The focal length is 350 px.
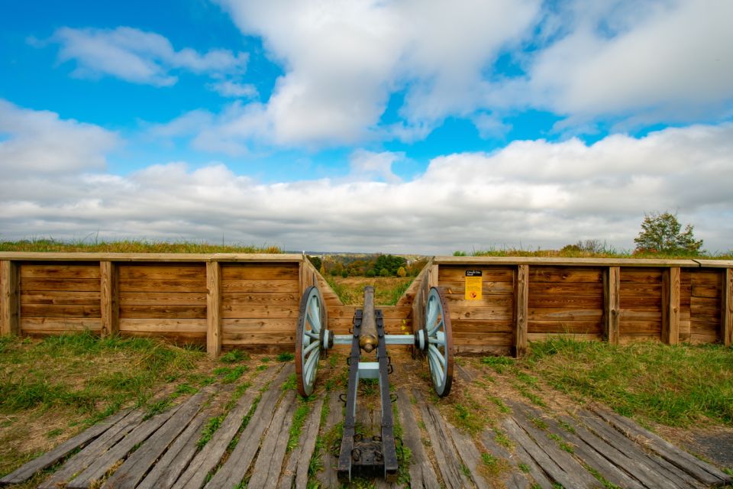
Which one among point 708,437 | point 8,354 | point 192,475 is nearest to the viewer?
point 192,475

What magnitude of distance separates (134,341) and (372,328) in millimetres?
4308

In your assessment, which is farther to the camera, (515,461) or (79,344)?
(79,344)

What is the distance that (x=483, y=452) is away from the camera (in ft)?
10.3

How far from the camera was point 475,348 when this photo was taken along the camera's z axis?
6105mm

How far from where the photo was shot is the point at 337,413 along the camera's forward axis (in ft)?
12.6

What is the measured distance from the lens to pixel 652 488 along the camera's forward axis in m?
2.70

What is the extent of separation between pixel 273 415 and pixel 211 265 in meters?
2.99

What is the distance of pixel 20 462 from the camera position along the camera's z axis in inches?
119

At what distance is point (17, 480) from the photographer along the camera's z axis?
2.77 m

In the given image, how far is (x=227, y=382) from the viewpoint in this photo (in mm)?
4781

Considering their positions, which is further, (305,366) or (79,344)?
(79,344)

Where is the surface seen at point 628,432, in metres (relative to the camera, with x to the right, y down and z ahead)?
(2.61, 1.87, 3.48)

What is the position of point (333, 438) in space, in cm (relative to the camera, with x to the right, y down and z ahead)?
(-32, 184, 331)

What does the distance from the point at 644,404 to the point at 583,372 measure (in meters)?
0.88

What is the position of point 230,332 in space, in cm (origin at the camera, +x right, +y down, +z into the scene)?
(-234, 153, 604)

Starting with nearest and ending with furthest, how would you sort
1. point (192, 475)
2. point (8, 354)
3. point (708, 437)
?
point (192, 475) < point (708, 437) < point (8, 354)

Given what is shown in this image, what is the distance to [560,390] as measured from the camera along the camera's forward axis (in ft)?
15.0

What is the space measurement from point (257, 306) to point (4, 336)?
4.21m

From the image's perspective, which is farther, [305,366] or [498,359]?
[498,359]

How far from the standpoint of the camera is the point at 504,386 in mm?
4746

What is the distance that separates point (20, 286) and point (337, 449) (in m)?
6.61

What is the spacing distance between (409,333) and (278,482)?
391 cm
